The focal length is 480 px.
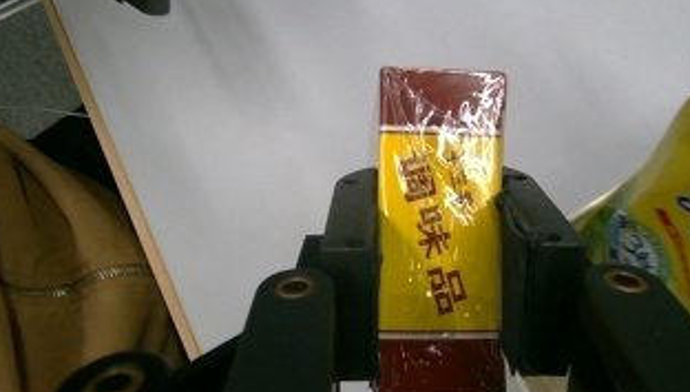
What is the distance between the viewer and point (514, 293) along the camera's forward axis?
8.3 centimetres

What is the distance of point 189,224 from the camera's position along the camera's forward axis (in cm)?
33.4

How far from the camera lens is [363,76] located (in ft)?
1.116

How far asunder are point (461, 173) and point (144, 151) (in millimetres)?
309

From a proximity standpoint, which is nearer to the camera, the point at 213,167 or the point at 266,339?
the point at 266,339

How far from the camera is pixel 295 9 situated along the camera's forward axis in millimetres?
363

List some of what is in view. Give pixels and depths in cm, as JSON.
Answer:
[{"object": "box", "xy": [441, 129], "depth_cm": 9.3}]

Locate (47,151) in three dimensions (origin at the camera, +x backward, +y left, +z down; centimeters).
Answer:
(-45.1, 26.4, -4.0)

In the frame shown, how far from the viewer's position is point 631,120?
0.985ft

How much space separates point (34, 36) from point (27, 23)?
46 mm

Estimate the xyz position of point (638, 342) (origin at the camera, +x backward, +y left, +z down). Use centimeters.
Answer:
(-5.6, -3.6, 1.8)

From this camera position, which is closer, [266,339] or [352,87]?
[266,339]

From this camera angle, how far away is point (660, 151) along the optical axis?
170 mm

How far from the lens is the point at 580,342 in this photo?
7.2cm

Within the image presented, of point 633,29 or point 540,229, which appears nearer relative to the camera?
point 540,229

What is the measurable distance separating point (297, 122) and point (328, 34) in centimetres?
7.3

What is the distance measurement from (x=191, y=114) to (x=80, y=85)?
0.096m

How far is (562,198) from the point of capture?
296 millimetres
